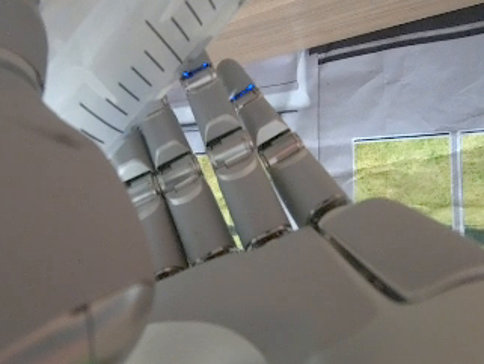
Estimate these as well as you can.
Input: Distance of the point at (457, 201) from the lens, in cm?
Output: 43.8 centimetres
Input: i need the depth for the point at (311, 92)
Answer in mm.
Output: 518 millimetres
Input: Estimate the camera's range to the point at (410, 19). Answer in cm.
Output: 44.6 centimetres
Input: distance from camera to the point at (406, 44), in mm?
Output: 462 millimetres
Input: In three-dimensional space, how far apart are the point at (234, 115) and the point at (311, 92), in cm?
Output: 41.9 centimetres
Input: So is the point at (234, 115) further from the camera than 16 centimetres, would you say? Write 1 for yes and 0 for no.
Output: 0
